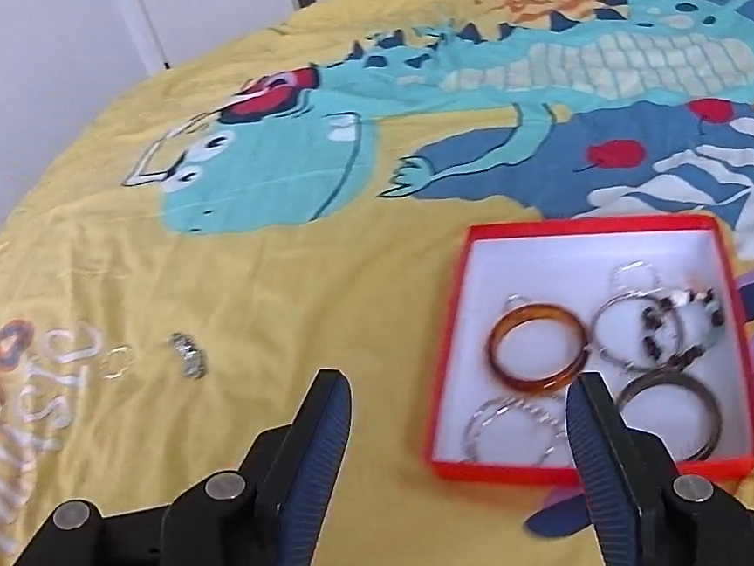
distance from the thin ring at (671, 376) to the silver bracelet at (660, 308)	60 mm.
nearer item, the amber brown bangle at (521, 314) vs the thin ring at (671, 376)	The thin ring.
